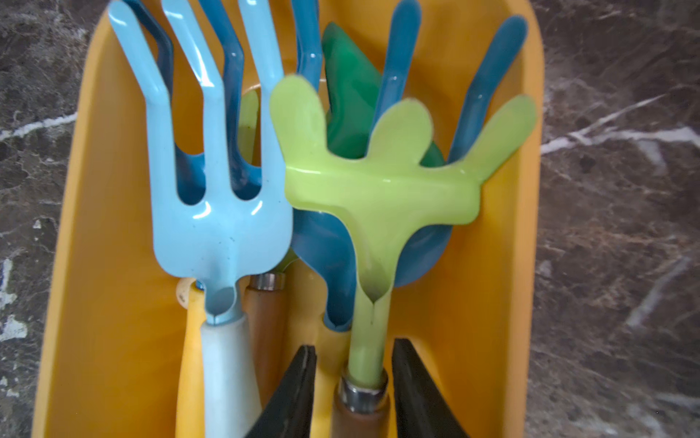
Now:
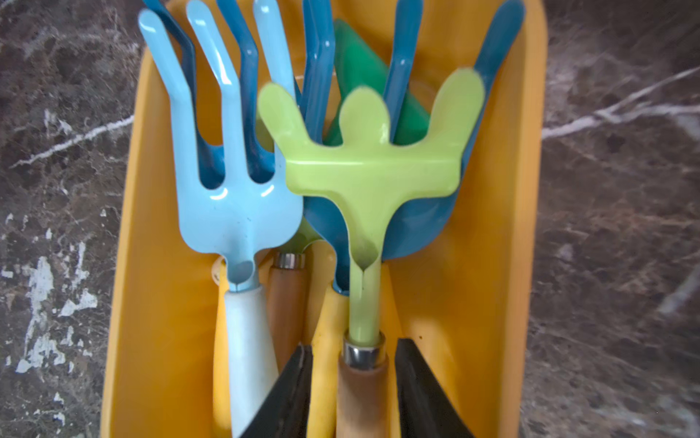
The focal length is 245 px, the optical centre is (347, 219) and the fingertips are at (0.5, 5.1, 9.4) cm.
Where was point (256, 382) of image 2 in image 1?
[235, 429]
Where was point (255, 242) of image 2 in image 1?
[239, 266]
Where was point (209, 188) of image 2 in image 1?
[188, 203]
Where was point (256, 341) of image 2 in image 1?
[236, 381]
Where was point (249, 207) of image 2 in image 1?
[232, 226]
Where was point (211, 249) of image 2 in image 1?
[188, 274]
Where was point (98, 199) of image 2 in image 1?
[30, 208]
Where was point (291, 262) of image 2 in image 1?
[270, 283]
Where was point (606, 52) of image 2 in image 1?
[578, 77]
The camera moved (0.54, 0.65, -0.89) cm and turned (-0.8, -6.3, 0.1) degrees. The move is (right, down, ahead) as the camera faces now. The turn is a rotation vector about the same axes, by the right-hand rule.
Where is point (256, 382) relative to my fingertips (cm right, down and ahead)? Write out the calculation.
Same point in image 1: (235, 429)
Lens distortion: small
With the camera's turn undone = (235, 429) rotated by (0.8, 6.3, -0.1) degrees = (268, 415)
Parallax in y = 415 - 382 = 33 px
Pixels from centre = 415 - 219 = 196 px
Depth = (focal length * move down - pixels from centre * move ahead) / parallax = (245 * 0.65 - 196 * (-0.89)) / 33 = (159.25 - (-174.44)) / 33 = 333.69 / 33 = 10.1 cm
Right of the camera ~ -3.7 cm
Down from the camera ~ 6.2 cm
From the fingertips = (right, down, depth) - fingertips = (-3.7, 6.2, 10.1) - (0.5, 5.1, 9.4) = (-4.2, 1.1, 0.7) cm
Is that point where the fingertips would close? maybe
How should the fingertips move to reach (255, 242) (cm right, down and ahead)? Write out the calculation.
Same point in image 1: (239, 266)
Lens distortion: small
With the camera's turn undone = (239, 266) rotated by (0.8, 6.3, -0.1) degrees = (270, 261)
Parallax in y = 261 - 242 = 19 px
Pixels from centre = 261 - 219 = 42 px
Depth = (focal length * move down - pixels from centre * move ahead) / parallax = (245 * 0.65 - 42 * (-0.89)) / 19 = (159.25 - (-37.38)) / 19 = 196.63 / 19 = 10.3 cm
Right of the camera = (x - centre x) * depth / focal length = (255 - 347) * 10.3 / 245 = -3.9 cm
Down from the camera = (y - centre y) * depth / focal length = (242 - 219) * 10.3 / 245 = 1.0 cm
From the fingertips = (right, down, depth) - fingertips = (-3.9, 1.0, 10.3) - (0.5, 5.1, 9.4) = (-4.4, -4.1, 0.9) cm
Is that point where the fingertips would close? no
